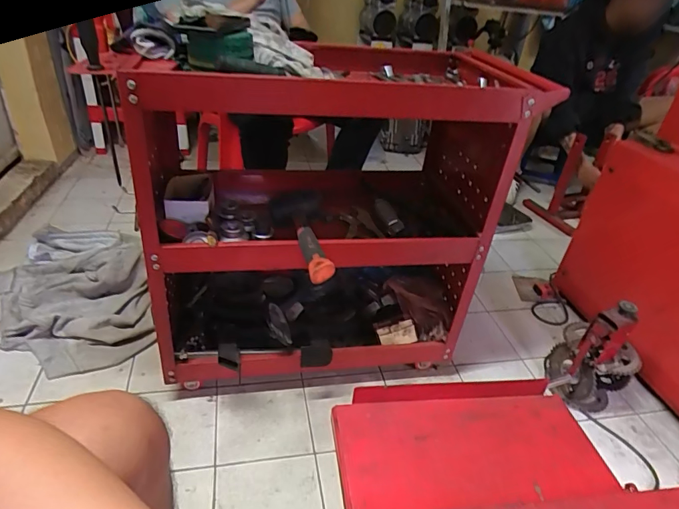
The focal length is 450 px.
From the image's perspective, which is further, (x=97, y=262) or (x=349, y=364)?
(x=97, y=262)

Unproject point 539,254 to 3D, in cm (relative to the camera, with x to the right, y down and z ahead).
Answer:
(74.8, -0.1, 167.2)

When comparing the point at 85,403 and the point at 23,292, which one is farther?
the point at 23,292

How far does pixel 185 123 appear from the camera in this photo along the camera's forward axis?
1.91 meters

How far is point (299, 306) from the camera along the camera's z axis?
3.668 ft

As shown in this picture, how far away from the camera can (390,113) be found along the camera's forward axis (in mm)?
712

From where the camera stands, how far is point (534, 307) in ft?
4.67

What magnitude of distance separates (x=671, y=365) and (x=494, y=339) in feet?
1.43

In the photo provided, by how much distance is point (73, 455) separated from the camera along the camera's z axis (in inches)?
11.47

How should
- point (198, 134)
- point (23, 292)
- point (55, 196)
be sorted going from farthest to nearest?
point (198, 134), point (55, 196), point (23, 292)

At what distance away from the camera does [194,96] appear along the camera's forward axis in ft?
2.02

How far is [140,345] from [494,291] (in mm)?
1060

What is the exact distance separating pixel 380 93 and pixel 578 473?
1.910 ft

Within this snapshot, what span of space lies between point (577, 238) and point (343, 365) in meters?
0.89

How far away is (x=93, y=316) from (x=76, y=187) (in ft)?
2.60

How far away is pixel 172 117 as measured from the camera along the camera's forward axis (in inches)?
42.30

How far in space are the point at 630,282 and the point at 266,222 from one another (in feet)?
3.53

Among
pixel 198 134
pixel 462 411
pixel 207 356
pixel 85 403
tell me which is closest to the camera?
pixel 85 403

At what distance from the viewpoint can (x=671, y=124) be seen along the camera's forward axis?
1.15m

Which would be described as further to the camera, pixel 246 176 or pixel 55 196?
pixel 55 196

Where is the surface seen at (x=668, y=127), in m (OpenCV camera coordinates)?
(0.850, -0.327, 1.155)

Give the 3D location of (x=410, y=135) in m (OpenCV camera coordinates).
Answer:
(0.374, -0.633, 2.373)

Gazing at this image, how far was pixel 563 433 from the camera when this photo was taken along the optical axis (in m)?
0.64
